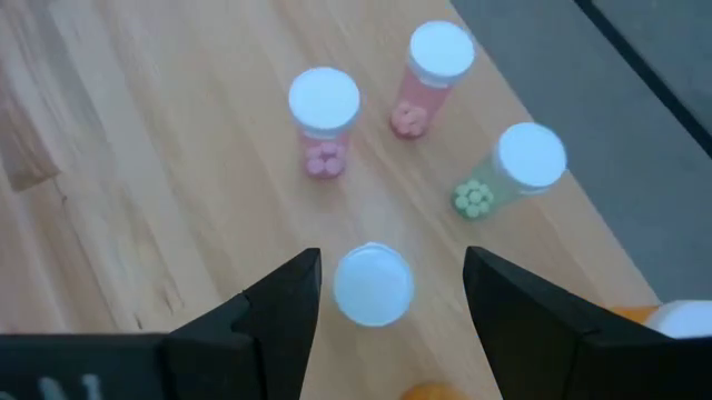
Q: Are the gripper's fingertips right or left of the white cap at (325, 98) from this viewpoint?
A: right
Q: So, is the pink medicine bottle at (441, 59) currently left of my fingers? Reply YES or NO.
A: NO
